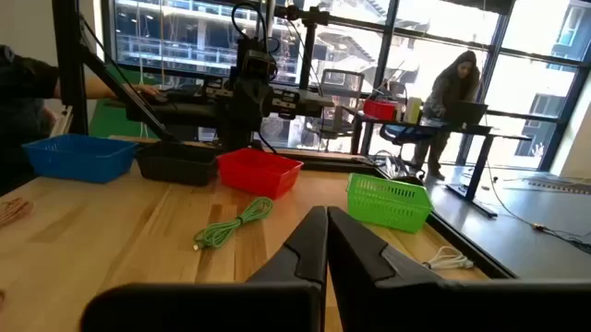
Operator: If this photo were flipped left-to-right, on which side would the green basket at (391, 204) appear, right or left?
Robot: left
Operator: The green basket at (391, 204) should sit in the middle of the final image. Trimming is not allowed, only adding canvas: which side, left or right?
Robot: right
